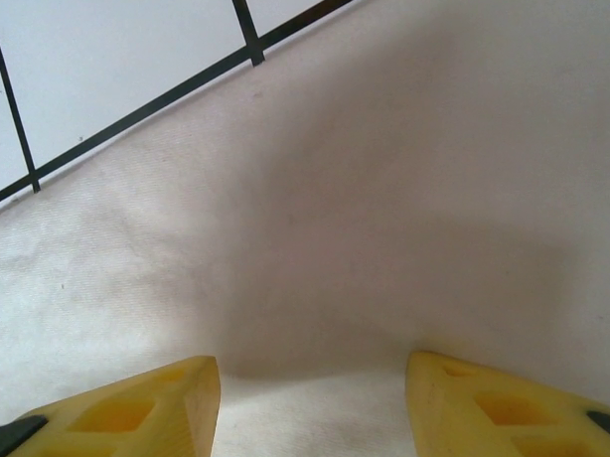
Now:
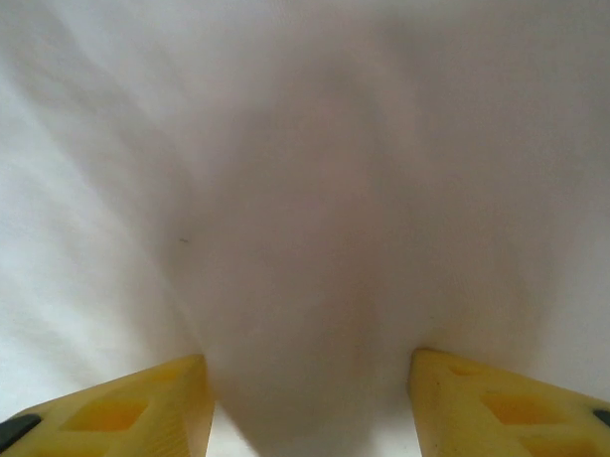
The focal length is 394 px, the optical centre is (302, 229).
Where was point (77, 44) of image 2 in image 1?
out of view
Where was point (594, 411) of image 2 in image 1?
on the gripper
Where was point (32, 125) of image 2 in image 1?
out of view
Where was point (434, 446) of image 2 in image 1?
on the gripper
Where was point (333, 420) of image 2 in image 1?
out of view
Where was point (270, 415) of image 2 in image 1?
out of view
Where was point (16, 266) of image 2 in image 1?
out of view
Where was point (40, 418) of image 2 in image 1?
on the gripper
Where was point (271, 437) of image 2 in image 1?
out of view
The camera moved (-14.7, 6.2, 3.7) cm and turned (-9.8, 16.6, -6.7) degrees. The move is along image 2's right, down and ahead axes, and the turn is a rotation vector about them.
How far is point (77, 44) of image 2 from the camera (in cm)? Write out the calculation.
Match in image 1: out of view, so can't triangulate
Depth ~ 9.0 cm
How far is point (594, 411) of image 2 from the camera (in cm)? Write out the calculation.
Match in image 1: it moves with the camera, so can't triangulate
Depth ~ 6.2 cm
